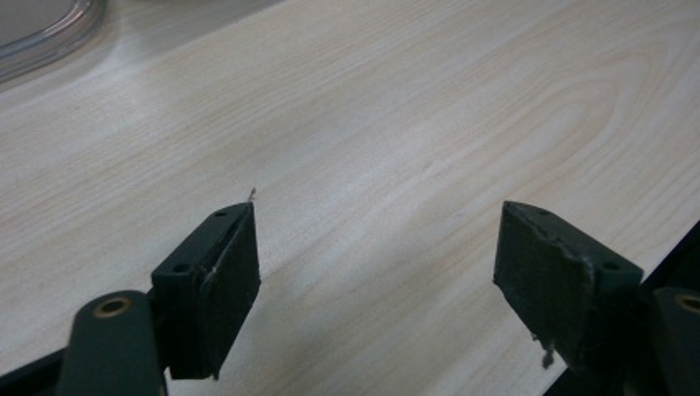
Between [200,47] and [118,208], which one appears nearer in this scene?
[118,208]

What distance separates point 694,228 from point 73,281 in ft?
0.76

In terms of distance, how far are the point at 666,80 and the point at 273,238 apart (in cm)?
19.8

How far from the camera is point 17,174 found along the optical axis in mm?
132

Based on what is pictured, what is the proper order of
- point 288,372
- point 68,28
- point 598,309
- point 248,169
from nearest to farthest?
point 598,309, point 288,372, point 248,169, point 68,28

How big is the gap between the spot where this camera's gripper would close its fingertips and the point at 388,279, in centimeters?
2.4

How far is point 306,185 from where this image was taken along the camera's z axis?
13.8 cm

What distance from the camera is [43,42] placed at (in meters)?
0.16

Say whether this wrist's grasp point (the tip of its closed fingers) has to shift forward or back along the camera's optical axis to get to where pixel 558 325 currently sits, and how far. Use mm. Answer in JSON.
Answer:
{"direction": "back", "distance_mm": 40}

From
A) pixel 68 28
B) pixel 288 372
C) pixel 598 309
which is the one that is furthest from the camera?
pixel 68 28

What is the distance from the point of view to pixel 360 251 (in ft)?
0.42

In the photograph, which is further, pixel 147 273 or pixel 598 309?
pixel 147 273

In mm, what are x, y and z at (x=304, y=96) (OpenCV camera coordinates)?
(-20, -44, 154)

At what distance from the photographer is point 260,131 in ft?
0.48

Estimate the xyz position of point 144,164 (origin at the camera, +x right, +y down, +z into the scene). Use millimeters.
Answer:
(-79, -13, 137)

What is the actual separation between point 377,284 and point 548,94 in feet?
0.39

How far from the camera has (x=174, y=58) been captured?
0.520 feet

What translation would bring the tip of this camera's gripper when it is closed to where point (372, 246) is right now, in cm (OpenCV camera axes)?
(-0.2, 1.0, 1.6)

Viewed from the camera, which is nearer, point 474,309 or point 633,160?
point 474,309

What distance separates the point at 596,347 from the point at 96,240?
147mm

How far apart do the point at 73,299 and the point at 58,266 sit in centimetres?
1.3

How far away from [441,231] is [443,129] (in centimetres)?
4.6

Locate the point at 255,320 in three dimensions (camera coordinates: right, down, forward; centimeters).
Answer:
(-3.1, 4.0, 11.7)

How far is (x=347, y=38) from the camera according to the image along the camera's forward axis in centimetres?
16.9

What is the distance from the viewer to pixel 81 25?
16.2 centimetres

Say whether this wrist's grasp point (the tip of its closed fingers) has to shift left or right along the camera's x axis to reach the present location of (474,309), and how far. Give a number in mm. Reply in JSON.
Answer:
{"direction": "right", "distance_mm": 33}

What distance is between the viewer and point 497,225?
5.34 inches
